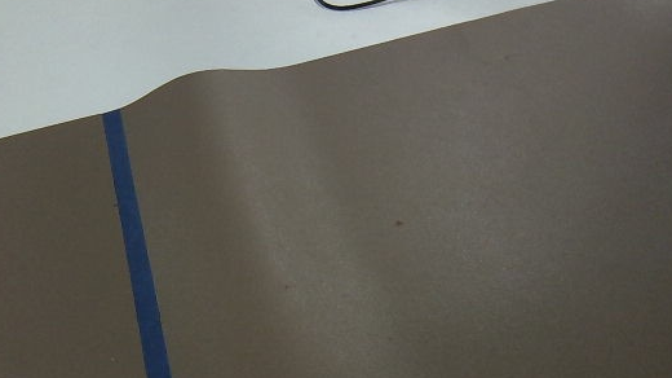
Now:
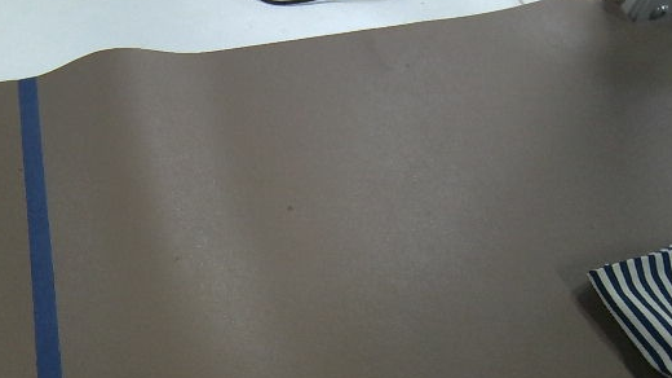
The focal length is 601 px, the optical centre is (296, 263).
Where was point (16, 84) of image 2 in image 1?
[100, 118]
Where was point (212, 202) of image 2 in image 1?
[315, 224]
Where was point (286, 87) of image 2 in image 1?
[378, 94]
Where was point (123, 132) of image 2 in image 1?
[214, 158]
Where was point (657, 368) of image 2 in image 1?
out of view
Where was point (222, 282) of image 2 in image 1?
[336, 310]
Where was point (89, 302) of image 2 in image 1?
[199, 340]
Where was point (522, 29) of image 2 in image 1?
[628, 5]
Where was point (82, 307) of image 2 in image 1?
[192, 346]
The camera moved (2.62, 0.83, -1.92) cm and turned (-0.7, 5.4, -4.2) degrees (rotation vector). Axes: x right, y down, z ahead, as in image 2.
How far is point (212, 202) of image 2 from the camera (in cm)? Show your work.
Same point in image 1: (315, 224)
Lens distortion: small
Corrected for the turn = (315, 224) rotated by (0.7, -5.4, 4.2) degrees = (261, 216)
Parallax in x = 261 − 212 = 49 px
Pixels from centre = 261 − 296 = -35 px
Depth = (focal length × move right − pixels from centre × move ahead) ÷ parallax = (601 × 2.62 − (-35) × (-1.92)) ÷ 49 = (1574.62 − 67.2) ÷ 49 = 1507.42 ÷ 49 = 30.8 cm
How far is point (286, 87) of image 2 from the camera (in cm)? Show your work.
Same point in image 1: (378, 94)
Lens distortion: small
Corrected for the turn = (378, 94) rotated by (0.7, -5.4, 4.2) degrees = (333, 92)
Parallax in x = 333 − 286 = 47 px
Pixels from centre = 333 − 296 = 37 px
Depth = (focal length × move right − pixels from centre × move ahead) ÷ parallax = (601 × 2.62 − 37 × (-1.92)) ÷ 47 = (1574.62 − (-71.04)) ÷ 47 = 1645.66 ÷ 47 = 35.0 cm
